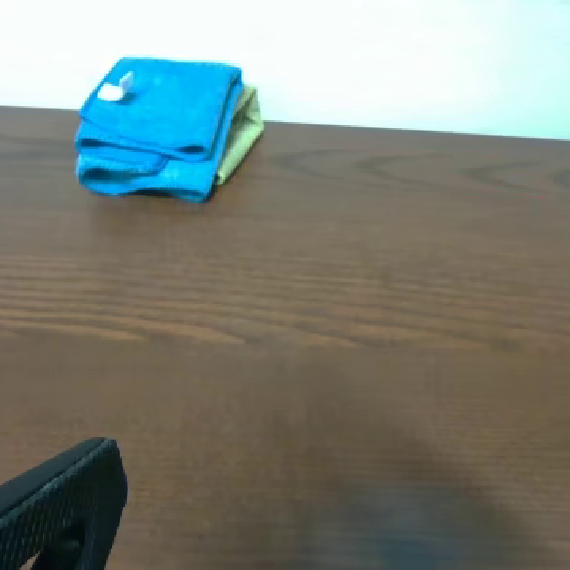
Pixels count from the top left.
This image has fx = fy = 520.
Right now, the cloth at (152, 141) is 403 mm from the gripper tips.
